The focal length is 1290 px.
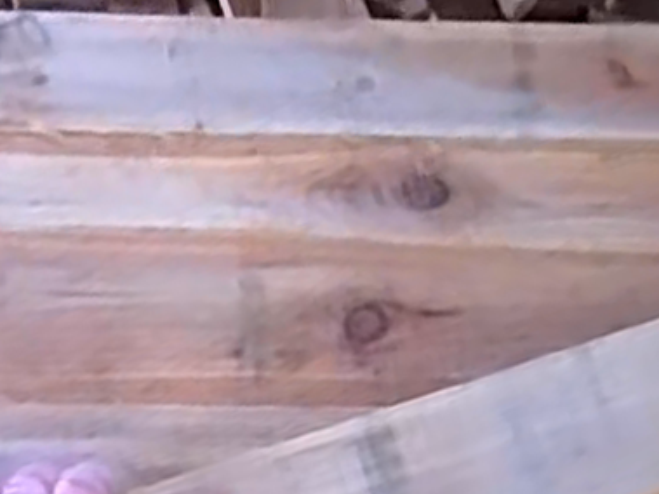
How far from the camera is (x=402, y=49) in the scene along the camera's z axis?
0.687 metres

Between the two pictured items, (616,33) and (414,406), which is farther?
(616,33)

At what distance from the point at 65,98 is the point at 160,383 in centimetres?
16.4

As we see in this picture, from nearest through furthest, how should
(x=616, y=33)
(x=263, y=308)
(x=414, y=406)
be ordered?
(x=414, y=406) < (x=263, y=308) < (x=616, y=33)

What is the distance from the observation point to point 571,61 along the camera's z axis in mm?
684

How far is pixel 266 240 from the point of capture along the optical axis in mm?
642

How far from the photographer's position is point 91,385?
0.611 meters

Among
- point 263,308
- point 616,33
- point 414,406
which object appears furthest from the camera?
point 616,33

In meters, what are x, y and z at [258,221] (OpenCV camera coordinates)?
(-0.036, -0.013, 0.645)

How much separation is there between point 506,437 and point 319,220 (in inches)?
5.92

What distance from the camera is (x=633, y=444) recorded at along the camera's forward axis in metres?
0.566

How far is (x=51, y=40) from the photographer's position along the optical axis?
0.680m

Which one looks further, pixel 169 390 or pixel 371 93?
pixel 371 93

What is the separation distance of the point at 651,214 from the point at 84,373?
0.290m

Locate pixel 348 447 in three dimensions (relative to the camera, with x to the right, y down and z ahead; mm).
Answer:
(8, 86, 562)

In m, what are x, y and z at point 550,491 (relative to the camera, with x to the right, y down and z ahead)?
(0.094, 0.104, 0.555)

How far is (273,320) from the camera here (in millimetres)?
624

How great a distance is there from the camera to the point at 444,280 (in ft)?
2.088

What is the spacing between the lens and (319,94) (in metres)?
0.672

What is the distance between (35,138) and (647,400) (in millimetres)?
329

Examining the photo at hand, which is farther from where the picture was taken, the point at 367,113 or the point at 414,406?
the point at 367,113

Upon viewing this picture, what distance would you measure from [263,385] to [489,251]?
13.1 centimetres

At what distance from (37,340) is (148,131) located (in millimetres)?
122
